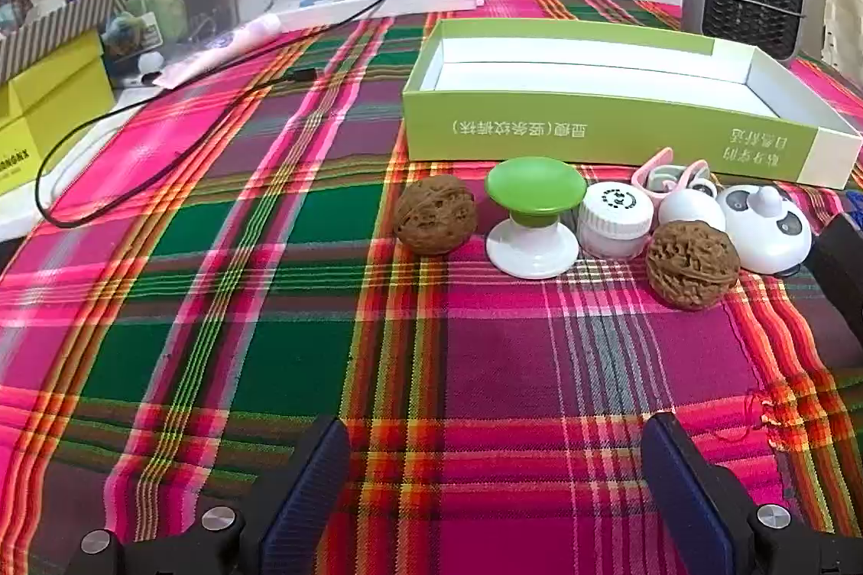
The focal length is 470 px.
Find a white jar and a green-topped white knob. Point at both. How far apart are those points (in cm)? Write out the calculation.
White jar: pixel (615, 219), depth: about 15.6 cm
Green-topped white knob: pixel (535, 216), depth: about 15.0 cm
Gap in the image plane: about 2.8 cm
Depth gap = 15.6 - 15.0 = 0.6 cm
Straight-line distance = sqrt(gap in the image plane^2 + depth gap^2) = sqrt(2.8^2 + 0.6^2) = 2.9 cm
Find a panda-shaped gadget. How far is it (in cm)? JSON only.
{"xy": [764, 231], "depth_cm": 15.7}
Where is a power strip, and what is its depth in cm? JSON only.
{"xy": [382, 1], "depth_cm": 42.9}
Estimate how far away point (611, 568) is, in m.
0.10
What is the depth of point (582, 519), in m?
0.10
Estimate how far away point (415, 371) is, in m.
0.14
